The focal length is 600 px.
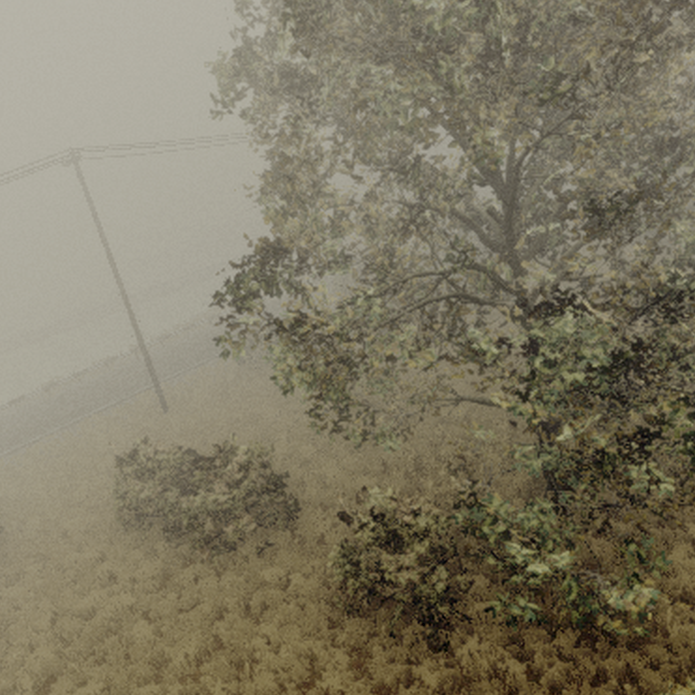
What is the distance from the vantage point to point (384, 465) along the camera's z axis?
18.6 metres

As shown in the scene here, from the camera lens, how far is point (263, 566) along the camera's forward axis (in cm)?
1452

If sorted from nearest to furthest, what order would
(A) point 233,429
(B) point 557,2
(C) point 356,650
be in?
(B) point 557,2 → (C) point 356,650 → (A) point 233,429

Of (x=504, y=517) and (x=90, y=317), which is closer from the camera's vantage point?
(x=504, y=517)

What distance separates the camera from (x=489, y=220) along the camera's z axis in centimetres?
1323

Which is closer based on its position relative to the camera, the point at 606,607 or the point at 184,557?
the point at 606,607

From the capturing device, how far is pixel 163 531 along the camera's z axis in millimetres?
16637

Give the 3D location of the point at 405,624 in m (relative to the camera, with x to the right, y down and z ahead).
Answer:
(1.05, 5.33, 11.57)

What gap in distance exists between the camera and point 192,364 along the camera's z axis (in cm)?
3450

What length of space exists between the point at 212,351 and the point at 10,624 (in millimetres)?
21905

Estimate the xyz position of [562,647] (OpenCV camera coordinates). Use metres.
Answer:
(3.74, 5.31, 10.87)

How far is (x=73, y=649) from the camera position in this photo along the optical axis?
13360 mm

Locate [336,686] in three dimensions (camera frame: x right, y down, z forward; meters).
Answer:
(-0.25, 6.14, 10.80)

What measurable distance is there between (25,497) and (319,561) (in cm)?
1425

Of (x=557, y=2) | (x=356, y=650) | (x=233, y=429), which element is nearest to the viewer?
(x=557, y=2)

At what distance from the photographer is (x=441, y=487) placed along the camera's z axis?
620 inches

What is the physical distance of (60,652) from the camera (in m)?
13.6

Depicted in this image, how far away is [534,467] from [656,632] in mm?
3353

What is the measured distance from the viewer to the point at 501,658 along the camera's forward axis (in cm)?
1074

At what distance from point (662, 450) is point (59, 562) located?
16.4 meters

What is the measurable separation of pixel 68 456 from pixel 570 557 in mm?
22731

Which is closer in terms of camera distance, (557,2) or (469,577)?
(557,2)
